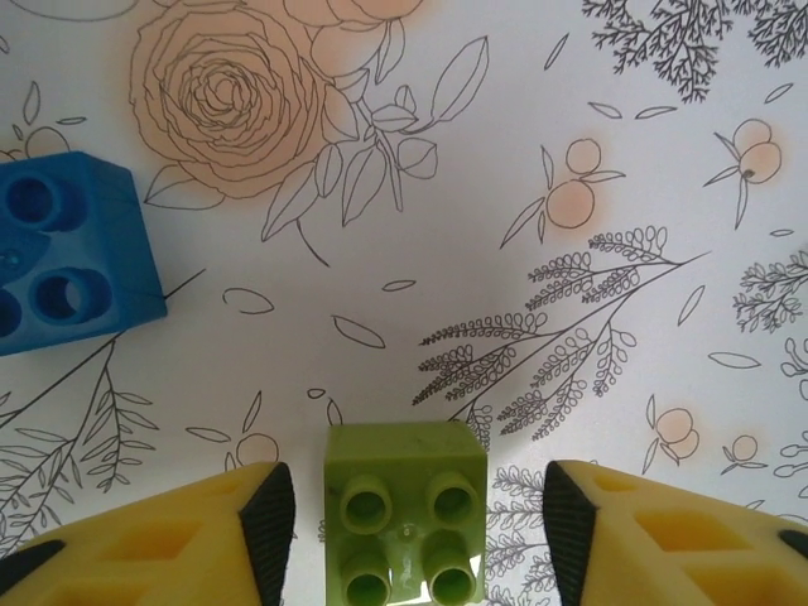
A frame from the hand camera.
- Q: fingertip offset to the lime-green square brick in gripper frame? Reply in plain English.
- Roughly 2 millimetres to the left, 0 millimetres down and 0 millimetres back.
